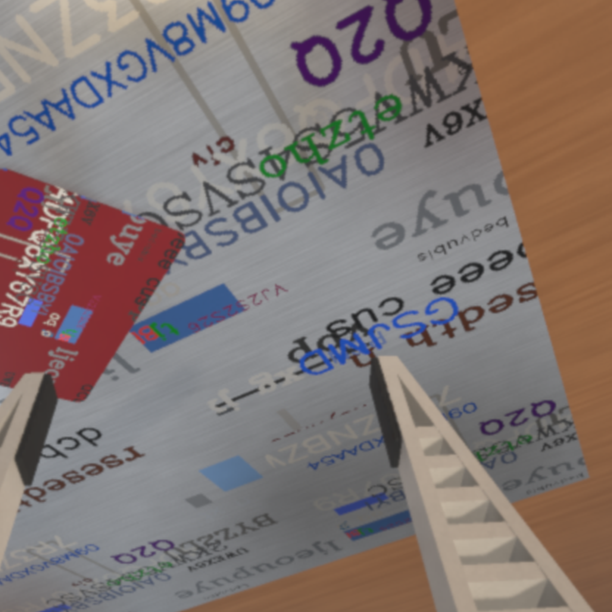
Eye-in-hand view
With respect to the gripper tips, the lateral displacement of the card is 4.9 cm left.
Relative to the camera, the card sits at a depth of 18.8 cm.
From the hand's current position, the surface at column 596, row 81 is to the right.
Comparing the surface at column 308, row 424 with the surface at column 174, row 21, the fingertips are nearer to the surface at column 174, row 21.
